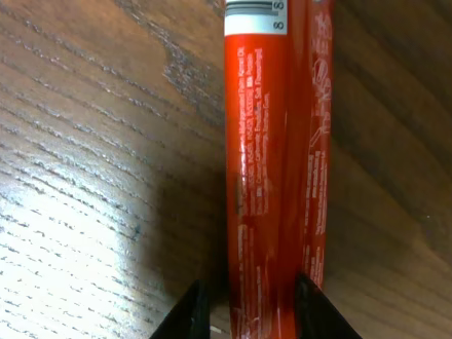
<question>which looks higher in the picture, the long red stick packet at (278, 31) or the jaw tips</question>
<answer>The long red stick packet at (278, 31)</answer>
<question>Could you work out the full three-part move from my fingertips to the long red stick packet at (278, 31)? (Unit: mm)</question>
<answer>Right by 9mm, up by 71mm, forward by 13mm</answer>
